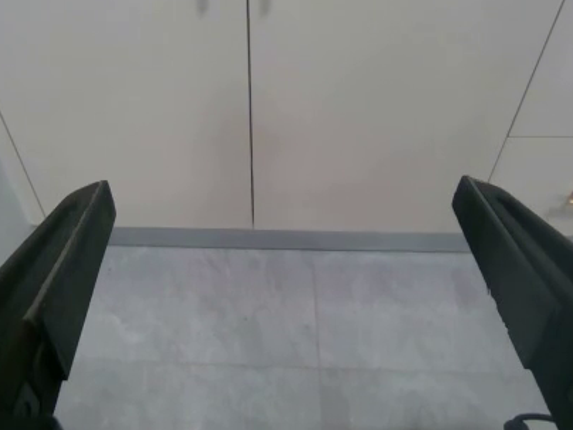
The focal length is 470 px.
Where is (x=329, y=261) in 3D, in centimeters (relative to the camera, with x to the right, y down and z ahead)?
(9.2, 10.3, 103.5)

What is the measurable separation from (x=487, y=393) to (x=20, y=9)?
3.159ft

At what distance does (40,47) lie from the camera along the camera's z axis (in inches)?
25.79

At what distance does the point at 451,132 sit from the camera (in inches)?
31.11

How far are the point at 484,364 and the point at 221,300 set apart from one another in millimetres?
509

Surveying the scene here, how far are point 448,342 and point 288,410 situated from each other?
33.7cm

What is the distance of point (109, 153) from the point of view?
0.793 meters

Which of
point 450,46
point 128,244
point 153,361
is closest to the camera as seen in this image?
point 450,46

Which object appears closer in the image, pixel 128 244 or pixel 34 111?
pixel 34 111

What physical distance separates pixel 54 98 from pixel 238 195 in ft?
1.164

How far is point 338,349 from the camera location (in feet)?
2.895

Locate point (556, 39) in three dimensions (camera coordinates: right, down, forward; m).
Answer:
(0.383, -0.250, 0.686)

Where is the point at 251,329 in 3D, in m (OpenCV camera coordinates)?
(-0.070, 0.223, 0.902)

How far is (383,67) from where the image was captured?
70.4 centimetres

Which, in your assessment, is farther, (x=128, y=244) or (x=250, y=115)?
(x=128, y=244)

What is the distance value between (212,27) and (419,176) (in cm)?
44.5

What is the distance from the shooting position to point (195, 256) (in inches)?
40.32

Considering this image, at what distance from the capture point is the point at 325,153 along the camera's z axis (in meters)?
0.815

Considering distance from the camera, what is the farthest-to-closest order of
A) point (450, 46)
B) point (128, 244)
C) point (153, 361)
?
point (128, 244)
point (153, 361)
point (450, 46)

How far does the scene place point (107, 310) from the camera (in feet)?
2.987

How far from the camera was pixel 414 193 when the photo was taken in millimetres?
885

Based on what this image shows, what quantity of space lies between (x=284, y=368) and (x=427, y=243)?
0.435 m
